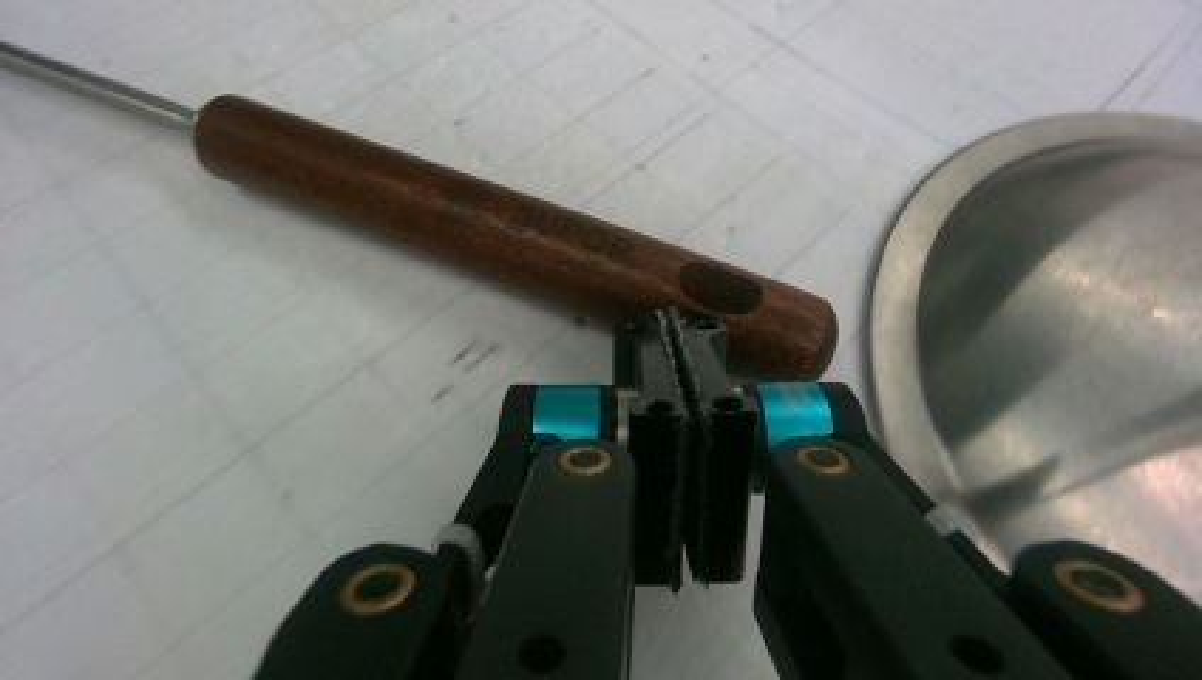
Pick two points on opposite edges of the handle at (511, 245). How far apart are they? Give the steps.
Actual size ≈ 1.7 cm
Edge pixels: (499, 282), (528, 196)
Size in the image = √((528 − 499)² + (282 − 196)²) = 91 px
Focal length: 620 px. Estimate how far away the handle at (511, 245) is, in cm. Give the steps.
Distance = focal length × actual size / size in the image = 620 × 1.7 / 91 = 11.6 cm
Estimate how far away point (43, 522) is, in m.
0.10
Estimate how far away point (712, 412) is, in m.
0.07
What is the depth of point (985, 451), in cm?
10.7
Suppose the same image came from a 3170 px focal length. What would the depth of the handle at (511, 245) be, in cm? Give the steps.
Distance = focal length × actual size / size in the image = 3170 × 1.7 / 91 = 59.2 cm
